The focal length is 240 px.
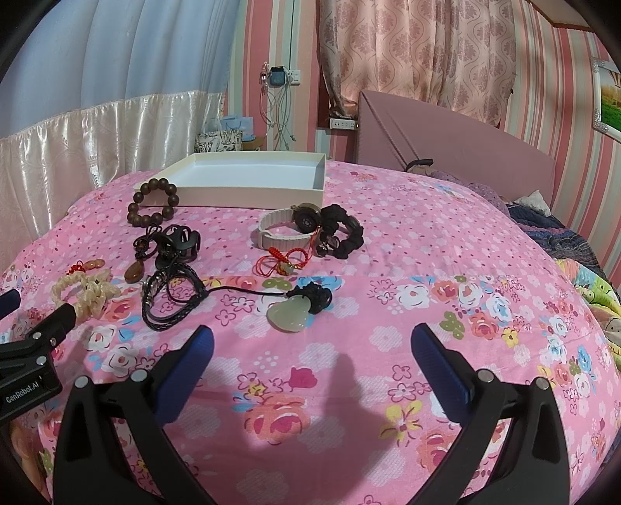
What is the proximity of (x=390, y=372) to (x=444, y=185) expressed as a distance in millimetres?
520

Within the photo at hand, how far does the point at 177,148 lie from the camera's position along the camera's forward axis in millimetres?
743

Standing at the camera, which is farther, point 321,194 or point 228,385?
point 321,194

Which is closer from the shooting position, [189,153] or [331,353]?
[331,353]

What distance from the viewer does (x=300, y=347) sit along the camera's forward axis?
0.16m

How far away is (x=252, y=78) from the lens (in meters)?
1.07

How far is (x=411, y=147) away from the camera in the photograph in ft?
4.00

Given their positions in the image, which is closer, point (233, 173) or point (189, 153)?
point (233, 173)

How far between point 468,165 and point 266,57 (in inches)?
55.99

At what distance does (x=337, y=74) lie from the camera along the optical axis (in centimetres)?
103.4

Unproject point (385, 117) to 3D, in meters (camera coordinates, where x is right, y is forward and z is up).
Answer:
(0.420, 1.146, 0.779)

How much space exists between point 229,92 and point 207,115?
0.626 feet

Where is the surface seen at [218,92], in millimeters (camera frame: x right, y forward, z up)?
(-536, 1076, 943)

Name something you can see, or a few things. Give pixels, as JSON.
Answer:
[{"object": "black fabric scrunchie", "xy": [346, 229]}, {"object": "white-strapped watch", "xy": [280, 229]}, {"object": "black cord", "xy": [253, 291]}]

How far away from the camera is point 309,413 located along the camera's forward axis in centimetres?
12.2

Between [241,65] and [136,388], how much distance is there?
5.024ft

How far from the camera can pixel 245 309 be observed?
188 millimetres

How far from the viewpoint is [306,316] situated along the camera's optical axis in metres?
0.18
